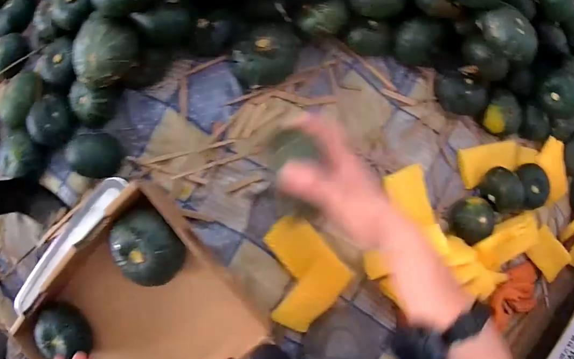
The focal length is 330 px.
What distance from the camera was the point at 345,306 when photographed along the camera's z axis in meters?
0.480

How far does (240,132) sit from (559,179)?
603 millimetres

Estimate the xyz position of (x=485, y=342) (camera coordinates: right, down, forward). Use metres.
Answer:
(0.184, 0.149, 0.242)

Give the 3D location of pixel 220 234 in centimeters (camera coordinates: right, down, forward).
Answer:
(-9.7, 7.6, 46.6)

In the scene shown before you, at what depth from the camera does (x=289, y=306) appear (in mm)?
451

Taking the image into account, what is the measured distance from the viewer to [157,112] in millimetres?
456

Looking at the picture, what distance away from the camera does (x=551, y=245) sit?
1.632 feet

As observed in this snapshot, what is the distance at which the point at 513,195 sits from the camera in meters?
0.439

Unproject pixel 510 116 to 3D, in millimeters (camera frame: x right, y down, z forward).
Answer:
(381, -122, 474)

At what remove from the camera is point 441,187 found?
498mm

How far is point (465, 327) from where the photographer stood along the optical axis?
9.97 inches

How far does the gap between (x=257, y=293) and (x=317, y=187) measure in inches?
9.99

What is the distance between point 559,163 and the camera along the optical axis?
0.482 m

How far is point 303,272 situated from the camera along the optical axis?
455 millimetres
